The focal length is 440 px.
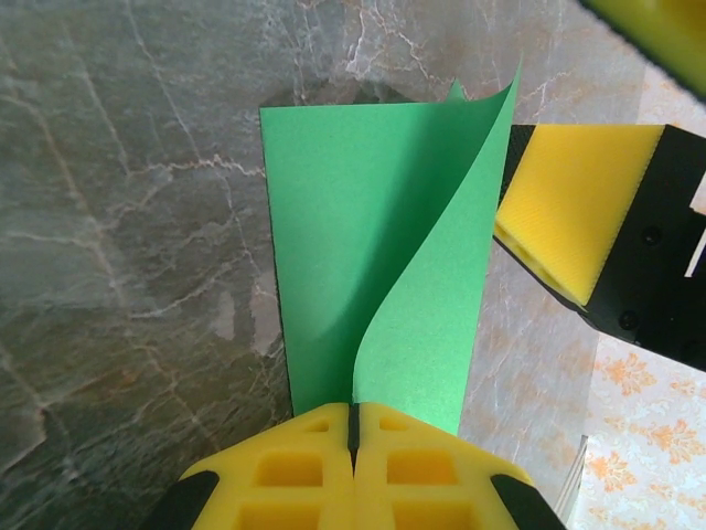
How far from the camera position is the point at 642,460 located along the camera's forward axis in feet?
1.841

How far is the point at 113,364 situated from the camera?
6.1 cm

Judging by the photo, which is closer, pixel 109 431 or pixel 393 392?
pixel 109 431

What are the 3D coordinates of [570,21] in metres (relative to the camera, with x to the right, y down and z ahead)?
(0.109, -0.119, 0.210)

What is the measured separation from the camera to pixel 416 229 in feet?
0.355

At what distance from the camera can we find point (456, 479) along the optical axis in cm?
6.3

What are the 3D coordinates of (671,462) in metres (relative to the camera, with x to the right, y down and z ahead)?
(0.408, 0.247, 0.542)

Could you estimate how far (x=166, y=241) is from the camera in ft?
0.212

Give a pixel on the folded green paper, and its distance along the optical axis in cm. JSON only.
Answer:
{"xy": [364, 244], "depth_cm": 9.7}

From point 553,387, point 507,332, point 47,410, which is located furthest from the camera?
point 553,387

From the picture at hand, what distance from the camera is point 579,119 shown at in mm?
258

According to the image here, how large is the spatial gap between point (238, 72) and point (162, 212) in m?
0.026

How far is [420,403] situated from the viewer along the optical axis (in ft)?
0.385

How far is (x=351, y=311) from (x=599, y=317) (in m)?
0.083

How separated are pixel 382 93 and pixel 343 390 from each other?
6.9 cm

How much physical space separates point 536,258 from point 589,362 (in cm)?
41.7

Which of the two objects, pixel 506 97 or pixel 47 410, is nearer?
pixel 47 410

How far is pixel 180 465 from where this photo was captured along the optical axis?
0.073 meters
